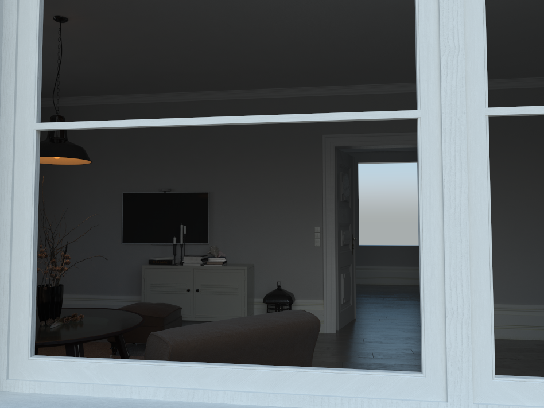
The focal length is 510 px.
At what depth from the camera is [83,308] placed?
4.30 m

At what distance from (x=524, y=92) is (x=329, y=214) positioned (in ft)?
8.05

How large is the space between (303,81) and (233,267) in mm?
2122

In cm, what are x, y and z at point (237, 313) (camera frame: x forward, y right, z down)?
(529, -36, 113)

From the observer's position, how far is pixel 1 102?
4.36ft

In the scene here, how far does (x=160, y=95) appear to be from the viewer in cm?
598

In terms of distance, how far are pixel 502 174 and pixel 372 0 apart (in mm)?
2870

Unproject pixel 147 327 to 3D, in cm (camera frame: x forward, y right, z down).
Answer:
(449, -110, 109)

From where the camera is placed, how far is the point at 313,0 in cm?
348

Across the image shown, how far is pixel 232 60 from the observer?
4767 mm

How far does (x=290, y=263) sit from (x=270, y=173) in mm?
1047

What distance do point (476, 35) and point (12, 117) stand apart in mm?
1174

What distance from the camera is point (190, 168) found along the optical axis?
5.95 meters

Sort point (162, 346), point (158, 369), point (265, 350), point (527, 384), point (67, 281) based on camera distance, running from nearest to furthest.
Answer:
point (527, 384) → point (158, 369) → point (162, 346) → point (265, 350) → point (67, 281)

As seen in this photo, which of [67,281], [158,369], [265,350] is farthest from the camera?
[67,281]

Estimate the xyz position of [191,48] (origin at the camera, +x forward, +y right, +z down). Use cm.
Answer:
(443, -70, -137)

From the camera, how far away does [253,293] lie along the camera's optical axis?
5.79 m

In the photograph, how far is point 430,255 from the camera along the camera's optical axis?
1.17 m

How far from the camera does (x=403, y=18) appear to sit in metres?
3.81

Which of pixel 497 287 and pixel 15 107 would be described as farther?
pixel 497 287

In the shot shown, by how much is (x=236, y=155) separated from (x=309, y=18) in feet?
7.71

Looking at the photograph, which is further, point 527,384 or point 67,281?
point 67,281

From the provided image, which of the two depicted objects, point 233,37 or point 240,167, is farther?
point 240,167
